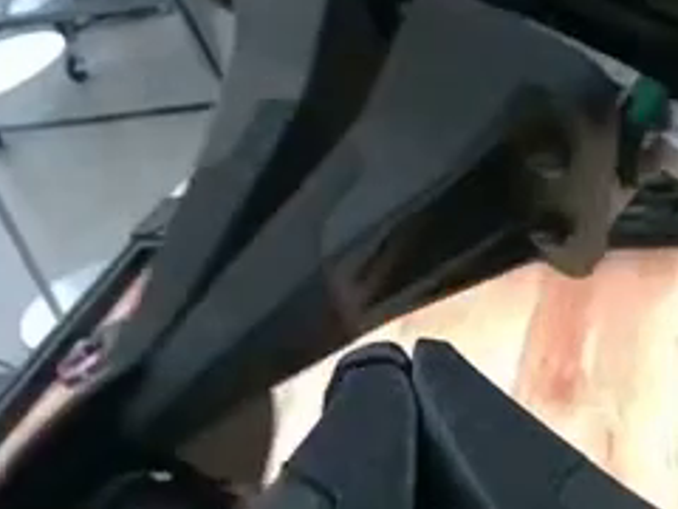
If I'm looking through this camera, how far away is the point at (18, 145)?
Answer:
roughly 353.6 centimetres
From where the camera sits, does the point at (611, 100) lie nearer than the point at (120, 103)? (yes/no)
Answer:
yes
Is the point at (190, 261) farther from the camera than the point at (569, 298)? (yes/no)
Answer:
no
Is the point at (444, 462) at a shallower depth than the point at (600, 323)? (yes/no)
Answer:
yes
